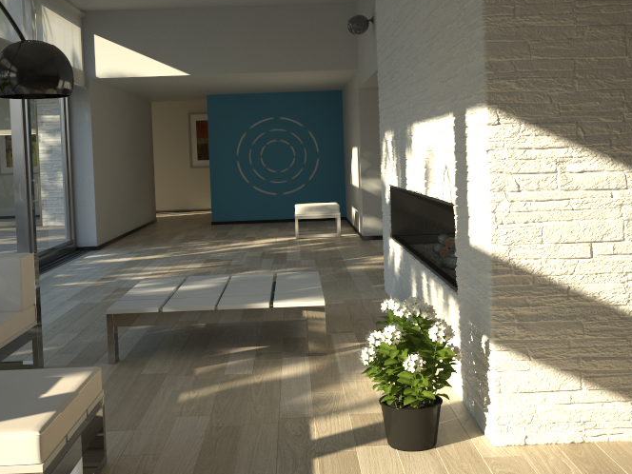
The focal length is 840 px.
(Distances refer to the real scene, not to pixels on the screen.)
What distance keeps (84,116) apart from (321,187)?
15.7 feet

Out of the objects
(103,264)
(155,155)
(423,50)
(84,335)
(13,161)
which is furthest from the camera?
(155,155)

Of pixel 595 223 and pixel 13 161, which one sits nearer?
pixel 595 223

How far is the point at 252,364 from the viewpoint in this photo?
464cm

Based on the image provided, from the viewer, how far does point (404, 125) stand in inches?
211

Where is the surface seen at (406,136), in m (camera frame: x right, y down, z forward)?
(0.57, -0.63, 5.23)

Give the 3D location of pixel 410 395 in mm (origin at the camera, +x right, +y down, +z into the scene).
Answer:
(354, 590, 3197)

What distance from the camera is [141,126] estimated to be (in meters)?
14.3

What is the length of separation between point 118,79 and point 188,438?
8217mm

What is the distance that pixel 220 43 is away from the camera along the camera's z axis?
34.9ft

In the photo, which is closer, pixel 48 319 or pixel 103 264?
pixel 48 319

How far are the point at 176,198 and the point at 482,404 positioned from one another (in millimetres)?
15154

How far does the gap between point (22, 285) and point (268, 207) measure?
9976mm

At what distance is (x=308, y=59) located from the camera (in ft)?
35.0

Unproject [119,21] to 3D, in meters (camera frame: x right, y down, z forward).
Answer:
(-2.50, -2.74, 10.56)

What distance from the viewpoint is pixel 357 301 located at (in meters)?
6.47

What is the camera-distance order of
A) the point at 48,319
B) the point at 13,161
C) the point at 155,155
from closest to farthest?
the point at 48,319 → the point at 13,161 → the point at 155,155

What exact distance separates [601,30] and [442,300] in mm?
1621

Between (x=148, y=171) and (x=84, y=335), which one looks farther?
(x=148, y=171)

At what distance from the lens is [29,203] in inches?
344

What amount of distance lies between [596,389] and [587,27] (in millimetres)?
1364

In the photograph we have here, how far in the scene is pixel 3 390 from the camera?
2.87m

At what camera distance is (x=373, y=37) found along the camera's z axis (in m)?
8.58
